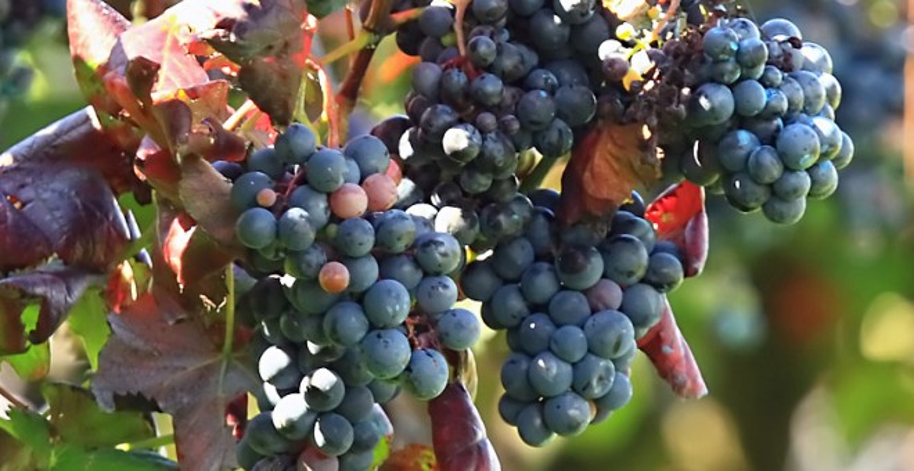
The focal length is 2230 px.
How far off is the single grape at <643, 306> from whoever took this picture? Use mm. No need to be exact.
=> about 667 mm
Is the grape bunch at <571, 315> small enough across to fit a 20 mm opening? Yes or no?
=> no
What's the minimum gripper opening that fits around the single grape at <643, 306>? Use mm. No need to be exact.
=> about 13 mm
